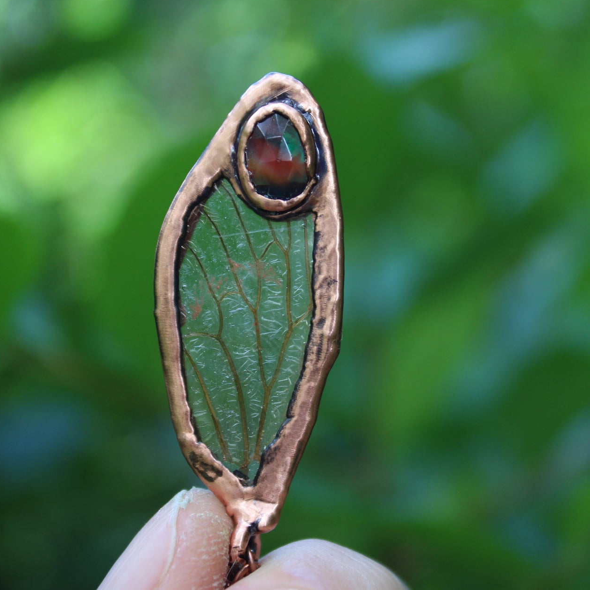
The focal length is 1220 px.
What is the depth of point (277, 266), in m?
0.14
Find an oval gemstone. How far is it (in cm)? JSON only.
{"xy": [276, 159], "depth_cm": 14.0}
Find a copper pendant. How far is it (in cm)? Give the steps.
Position in the image: (252, 304)
Edges: (227, 583), (268, 77)
Apparent size = √((268 - 227)² + (583 - 77)²) = 508 px
True size ≈ 5.9 cm
Depth = focal length · true size / apparent size = 1220 · 5.9 / 508 = 14.2 cm
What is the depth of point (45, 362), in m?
0.18
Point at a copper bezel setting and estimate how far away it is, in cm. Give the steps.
Position in the image: (305, 144)
Edges: (271, 211), (280, 102)
Apparent size = √((280 - 271)² + (211 - 102)²) = 109 px
True size ≈ 1.3 cm
Depth = focal length · true size / apparent size = 1220 · 1.3 / 109 = 14.6 cm
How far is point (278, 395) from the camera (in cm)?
14.1
